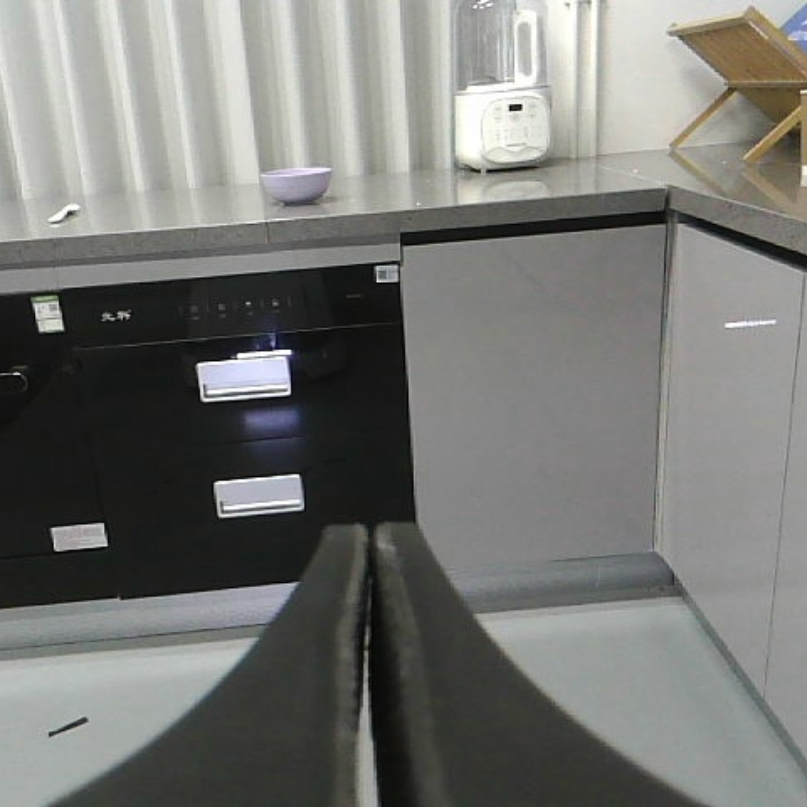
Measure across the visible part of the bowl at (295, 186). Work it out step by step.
Actual size: about 11.8 cm
Edge pixels: (265, 188), (329, 184)
Size in pixels = sqrt((329 - 265)^2 + (188 - 184)^2) = 64 px
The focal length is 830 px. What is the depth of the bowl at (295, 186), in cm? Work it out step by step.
Distance from the camera = focal length * actual size / size in pixels = 830 * 11.8 / 64 = 153.0 cm
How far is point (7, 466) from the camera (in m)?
1.547
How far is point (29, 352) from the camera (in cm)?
147.9
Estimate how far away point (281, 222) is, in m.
1.410
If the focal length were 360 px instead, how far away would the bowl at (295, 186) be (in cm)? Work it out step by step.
Distance from the camera = focal length * actual size / size in pixels = 360 * 11.8 / 64 = 66.4 cm
